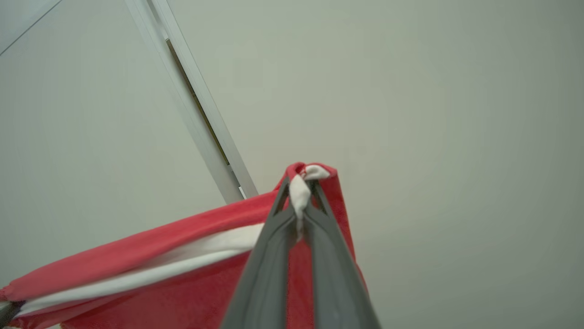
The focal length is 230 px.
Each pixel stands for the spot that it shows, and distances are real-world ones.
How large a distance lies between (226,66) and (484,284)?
73.0 centimetres

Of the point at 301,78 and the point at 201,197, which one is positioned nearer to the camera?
the point at 301,78

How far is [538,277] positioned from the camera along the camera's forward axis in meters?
0.46

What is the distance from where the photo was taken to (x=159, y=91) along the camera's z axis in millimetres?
487

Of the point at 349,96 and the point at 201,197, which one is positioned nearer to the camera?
the point at 349,96

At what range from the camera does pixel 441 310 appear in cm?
49.7

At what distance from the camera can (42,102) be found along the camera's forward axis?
0.52m

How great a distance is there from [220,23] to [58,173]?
0.55m

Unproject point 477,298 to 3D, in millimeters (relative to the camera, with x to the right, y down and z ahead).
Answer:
(413, 300, 483)

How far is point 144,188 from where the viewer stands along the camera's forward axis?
52.8 centimetres

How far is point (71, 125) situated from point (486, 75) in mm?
909

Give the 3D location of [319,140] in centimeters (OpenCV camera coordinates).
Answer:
(5.7, -4.7, 46.6)

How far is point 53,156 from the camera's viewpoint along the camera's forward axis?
0.54 meters

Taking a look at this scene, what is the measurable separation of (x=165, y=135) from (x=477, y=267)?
29.26 inches

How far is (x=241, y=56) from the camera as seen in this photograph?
45.9 cm

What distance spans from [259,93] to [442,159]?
39.4 cm

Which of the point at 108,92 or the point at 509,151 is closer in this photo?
the point at 509,151

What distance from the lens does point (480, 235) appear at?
18.16 inches

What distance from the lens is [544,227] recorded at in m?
0.45

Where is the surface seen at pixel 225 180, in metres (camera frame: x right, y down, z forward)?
(-0.151, 0.039, 0.505)

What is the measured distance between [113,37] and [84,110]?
0.18 meters
